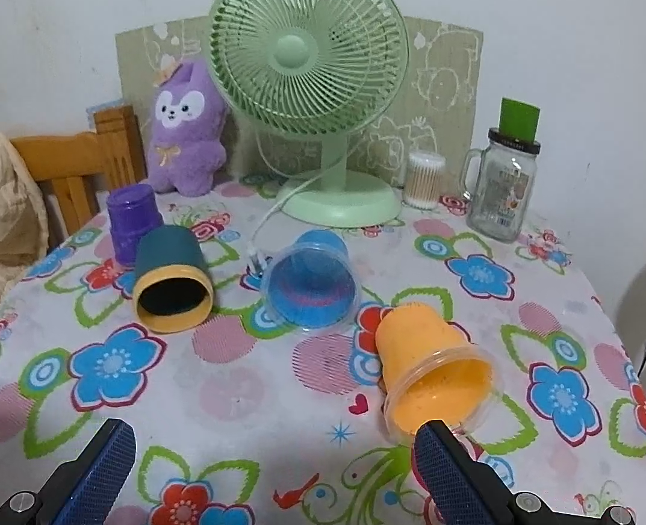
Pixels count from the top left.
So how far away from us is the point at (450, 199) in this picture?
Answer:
0.572 m
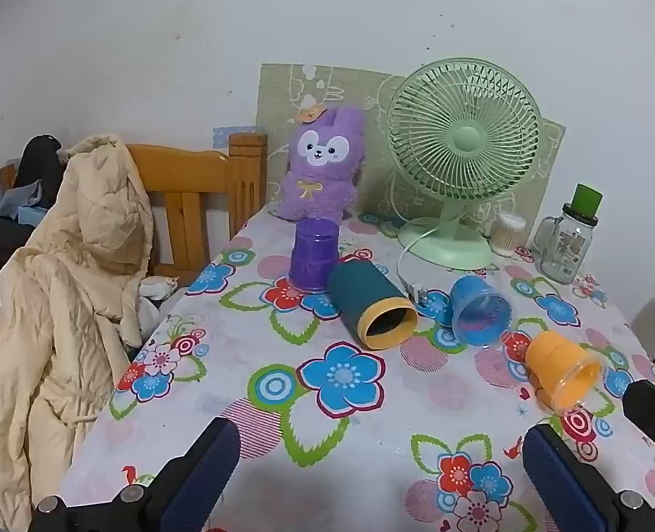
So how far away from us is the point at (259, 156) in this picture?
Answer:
0.628 m
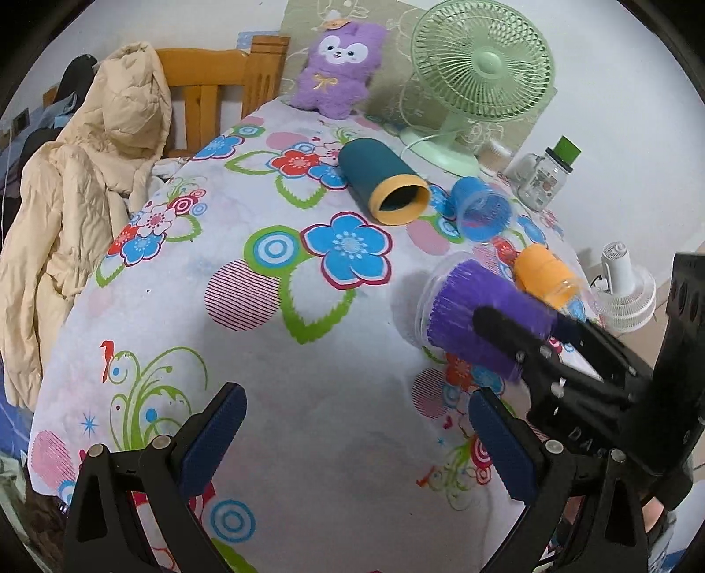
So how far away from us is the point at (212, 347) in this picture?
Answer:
0.159 m
